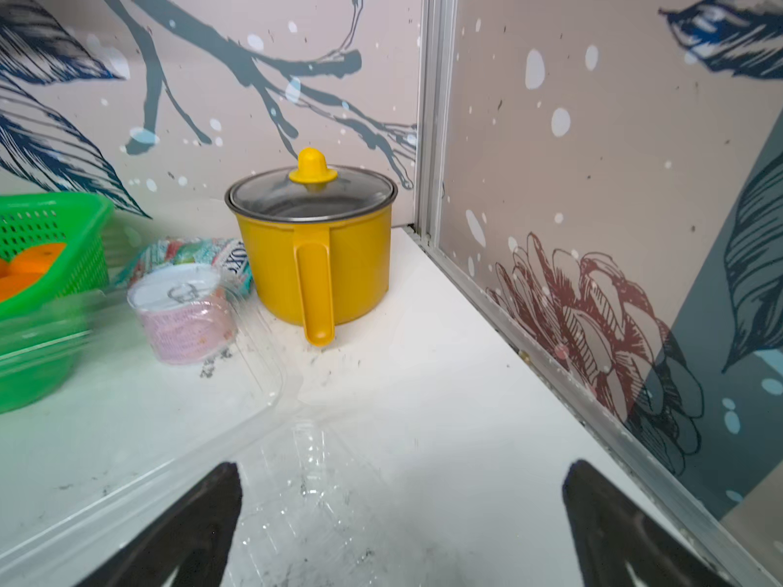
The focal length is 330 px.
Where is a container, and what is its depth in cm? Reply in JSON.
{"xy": [311, 213], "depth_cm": 28.9}
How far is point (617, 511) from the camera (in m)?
0.07
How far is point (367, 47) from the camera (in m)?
0.48
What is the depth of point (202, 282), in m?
0.31
